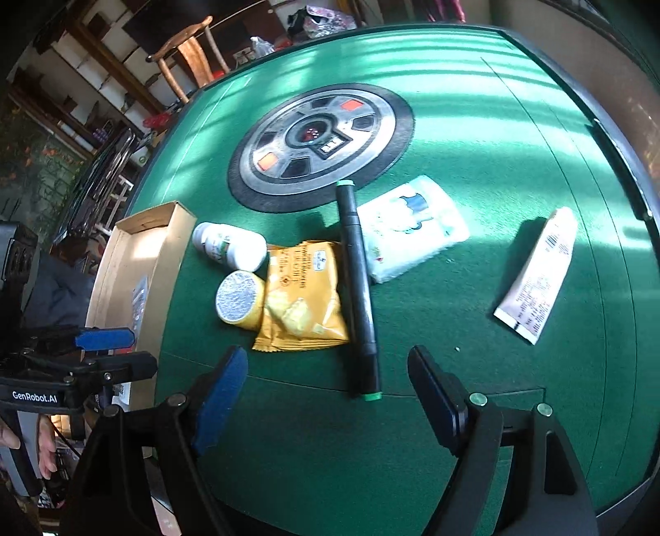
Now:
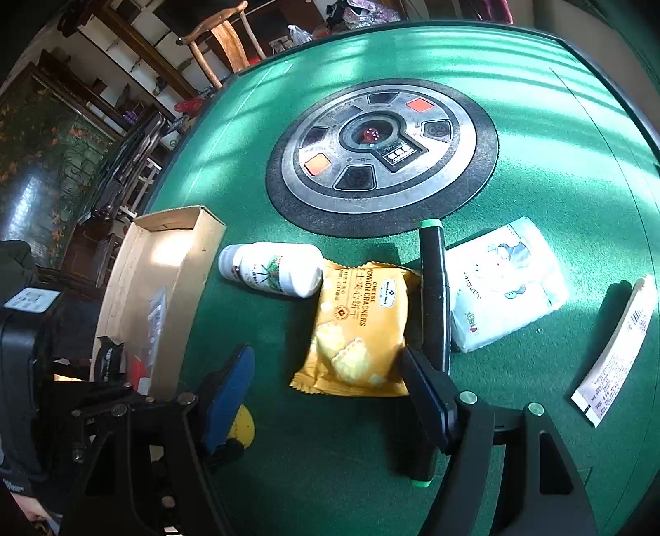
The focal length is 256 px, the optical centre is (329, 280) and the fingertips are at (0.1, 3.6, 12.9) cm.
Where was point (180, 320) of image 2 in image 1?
[159, 299]
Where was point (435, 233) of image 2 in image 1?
[344, 193]
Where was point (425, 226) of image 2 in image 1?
[338, 185]
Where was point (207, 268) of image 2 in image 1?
[182, 252]
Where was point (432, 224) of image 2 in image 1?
[343, 183]
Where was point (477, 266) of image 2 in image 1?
[379, 214]
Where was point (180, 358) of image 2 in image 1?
[161, 330]
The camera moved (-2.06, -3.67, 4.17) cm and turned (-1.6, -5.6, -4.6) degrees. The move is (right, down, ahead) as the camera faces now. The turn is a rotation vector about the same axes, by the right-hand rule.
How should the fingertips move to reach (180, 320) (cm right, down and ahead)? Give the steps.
Same point in image 1: (159, 299)
Lens distortion: too large to triangulate
Depth: about 18.3 cm
Right of the camera: about -12.3 cm
Down from the camera: about 3.3 cm
From the fingertips = (right, down, depth) - fingertips = (-12.3, 3.3, 18.3) - (0.1, 3.6, 12.9) = (-12.4, -0.3, 5.4) cm
Would the fingertips close on that exact spot? no
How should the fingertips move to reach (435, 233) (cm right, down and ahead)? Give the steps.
Same point in image 1: (344, 193)
Lens distortion: too large to triangulate
Depth: about 11.2 cm
Right of the camera: about 5.0 cm
Down from the camera: about -2.2 cm
From the fingertips = (right, down, depth) - fingertips = (5.0, -2.2, 11.2) - (0.1, 3.6, 12.9) = (4.9, -5.8, -1.7) cm
Would the fingertips close on that exact spot? no
